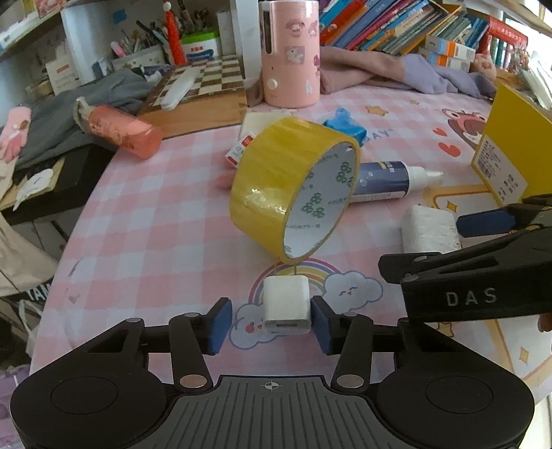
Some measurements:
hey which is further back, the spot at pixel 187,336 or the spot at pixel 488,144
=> The farther one is the spot at pixel 488,144.
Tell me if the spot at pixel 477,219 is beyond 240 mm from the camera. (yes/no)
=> No
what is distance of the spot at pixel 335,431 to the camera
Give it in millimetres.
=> That's 42 mm.
